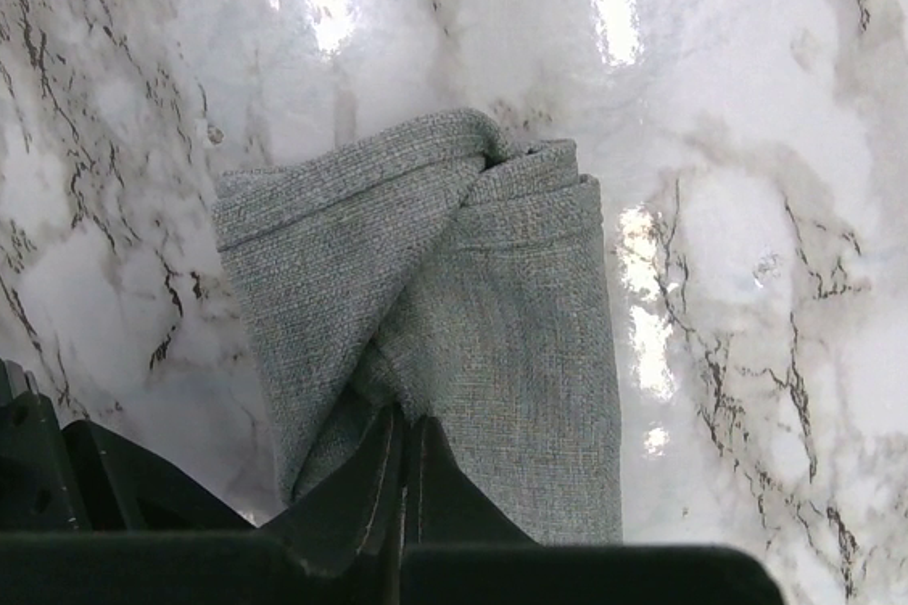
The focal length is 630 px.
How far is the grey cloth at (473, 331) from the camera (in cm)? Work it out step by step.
Actual size ~ 8.3 cm
Edges: (254, 351), (610, 319)
Size in pixels = sqrt((610 - 254)**2 + (351 - 319)**2) = 357 px
Distance = focal length * actual size / size in pixels = 630 * 8.3 / 357 = 14.6 cm
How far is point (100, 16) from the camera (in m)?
0.14
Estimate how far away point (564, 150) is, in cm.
13.9
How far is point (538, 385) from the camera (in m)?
0.15
